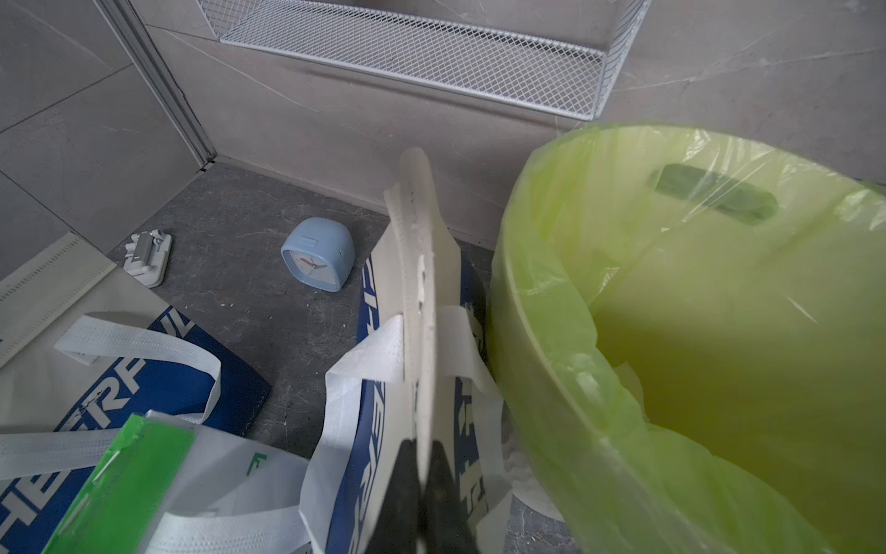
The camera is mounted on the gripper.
I'd like the distance from the camera to the small blue clock. [meters] No need to be exact. Format: JSON
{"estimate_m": 0.44}
Could you tell me the width of the small blue clock (meters)? No need to be exact. Format: JSON
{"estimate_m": 0.10}
